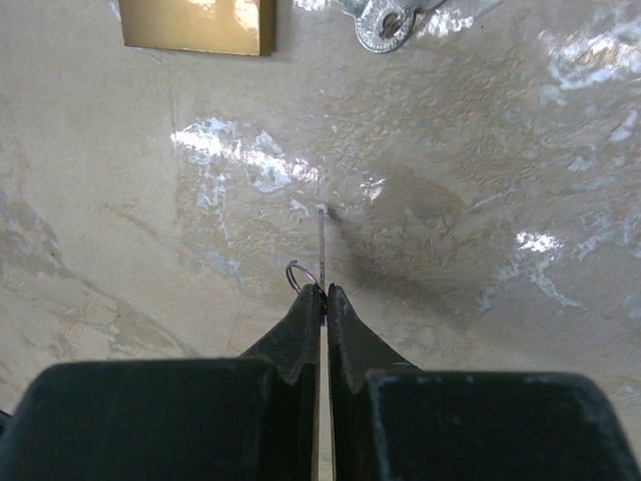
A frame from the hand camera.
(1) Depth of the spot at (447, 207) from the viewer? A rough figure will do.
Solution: 14 centimetres
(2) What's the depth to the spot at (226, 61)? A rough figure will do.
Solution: 15 centimetres
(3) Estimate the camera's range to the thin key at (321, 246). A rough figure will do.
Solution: 16 centimetres
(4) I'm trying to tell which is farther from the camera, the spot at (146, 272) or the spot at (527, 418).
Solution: The spot at (146, 272)
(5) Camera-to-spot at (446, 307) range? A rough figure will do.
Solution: 16 centimetres
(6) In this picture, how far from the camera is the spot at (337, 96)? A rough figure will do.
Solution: 14 centimetres
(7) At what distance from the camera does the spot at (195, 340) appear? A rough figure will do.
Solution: 21 centimetres
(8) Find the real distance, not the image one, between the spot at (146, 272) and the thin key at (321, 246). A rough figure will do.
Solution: 10 centimetres
